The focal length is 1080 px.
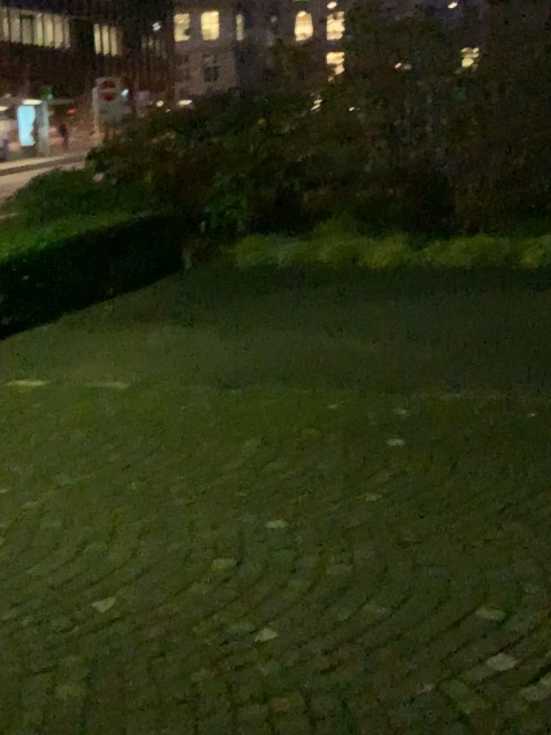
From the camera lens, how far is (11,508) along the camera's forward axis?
458 cm

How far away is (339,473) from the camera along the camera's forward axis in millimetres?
4815

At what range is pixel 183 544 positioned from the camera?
411cm

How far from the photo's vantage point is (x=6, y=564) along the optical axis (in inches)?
158

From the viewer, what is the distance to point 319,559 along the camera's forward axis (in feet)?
12.8

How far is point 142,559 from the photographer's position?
399 cm

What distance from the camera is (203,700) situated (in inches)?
119

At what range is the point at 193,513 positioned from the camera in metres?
4.41

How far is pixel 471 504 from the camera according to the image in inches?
173
